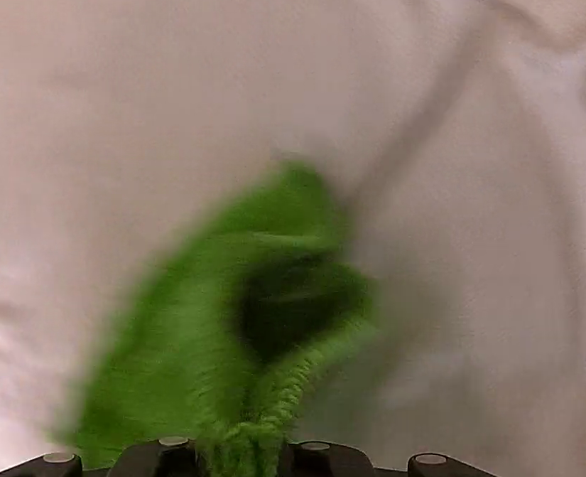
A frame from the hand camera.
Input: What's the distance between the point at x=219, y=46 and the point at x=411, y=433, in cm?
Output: approx. 28.6 cm
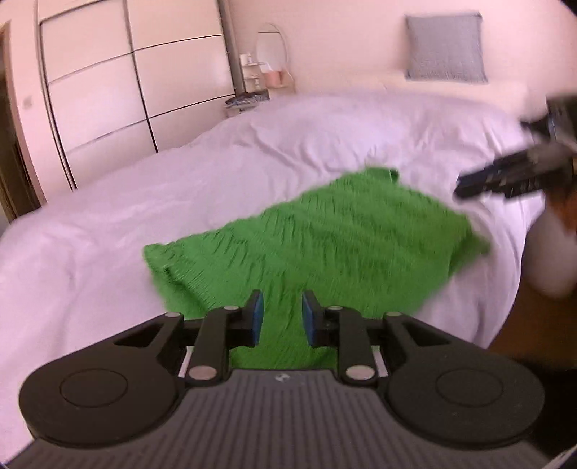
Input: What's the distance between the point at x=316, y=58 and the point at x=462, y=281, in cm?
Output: approx. 180.8 cm
